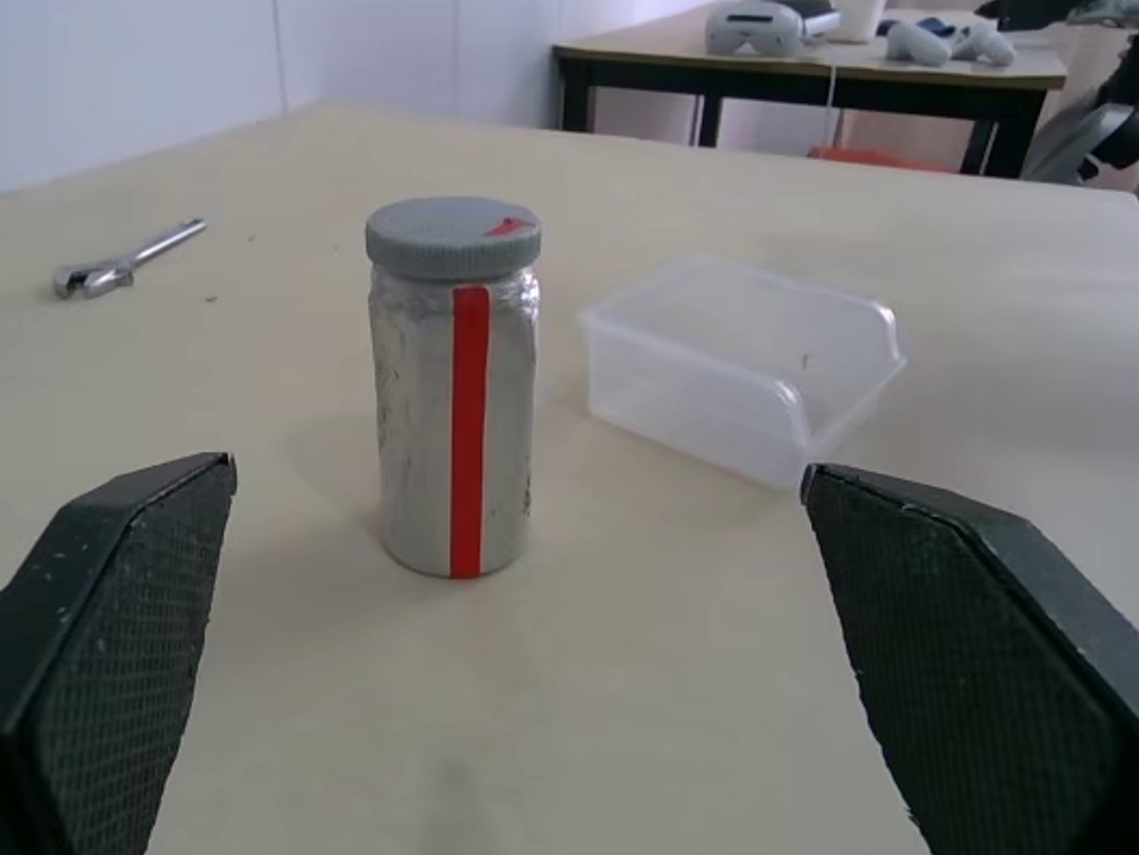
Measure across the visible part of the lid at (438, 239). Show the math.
Real size ≈ 4.6 cm
Opposite edges: (367, 239), (539, 239)
Size in the image = 539 − 367 = 172 px
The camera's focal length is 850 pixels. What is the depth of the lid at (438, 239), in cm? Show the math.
Depth = focal length × real size / size in the image = 850 × 4.6 / 172 = 22.7 cm
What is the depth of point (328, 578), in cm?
26.1
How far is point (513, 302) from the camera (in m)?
0.228
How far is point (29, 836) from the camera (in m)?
0.061
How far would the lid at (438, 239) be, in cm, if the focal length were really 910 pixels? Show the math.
Depth = focal length × real size / size in the image = 910 × 4.6 / 172 = 24.3 cm
